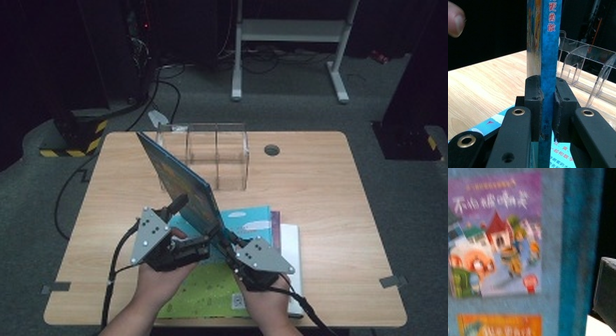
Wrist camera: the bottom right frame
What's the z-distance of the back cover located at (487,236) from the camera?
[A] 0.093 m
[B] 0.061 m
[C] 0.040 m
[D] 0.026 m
A
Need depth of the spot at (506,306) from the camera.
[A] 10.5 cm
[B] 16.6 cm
A
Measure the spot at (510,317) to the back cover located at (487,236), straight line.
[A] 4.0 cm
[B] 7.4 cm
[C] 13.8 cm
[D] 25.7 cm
A
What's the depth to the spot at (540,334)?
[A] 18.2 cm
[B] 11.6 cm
B
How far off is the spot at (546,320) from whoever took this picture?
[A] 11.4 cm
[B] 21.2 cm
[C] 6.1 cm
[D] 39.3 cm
A
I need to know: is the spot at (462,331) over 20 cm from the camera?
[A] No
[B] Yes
A
